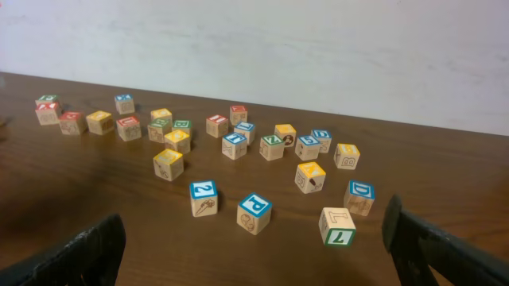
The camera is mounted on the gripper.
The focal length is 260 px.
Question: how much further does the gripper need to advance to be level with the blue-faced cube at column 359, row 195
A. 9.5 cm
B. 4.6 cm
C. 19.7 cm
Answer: C

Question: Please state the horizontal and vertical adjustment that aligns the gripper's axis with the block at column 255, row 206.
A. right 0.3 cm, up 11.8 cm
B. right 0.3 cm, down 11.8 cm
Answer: B

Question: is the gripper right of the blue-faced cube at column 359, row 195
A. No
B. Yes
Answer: A

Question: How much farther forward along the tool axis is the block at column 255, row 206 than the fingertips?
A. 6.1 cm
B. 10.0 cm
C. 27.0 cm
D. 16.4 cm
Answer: D

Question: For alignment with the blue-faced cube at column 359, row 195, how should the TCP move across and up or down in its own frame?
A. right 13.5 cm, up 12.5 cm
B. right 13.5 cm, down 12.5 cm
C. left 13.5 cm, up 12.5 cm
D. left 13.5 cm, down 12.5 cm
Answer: B

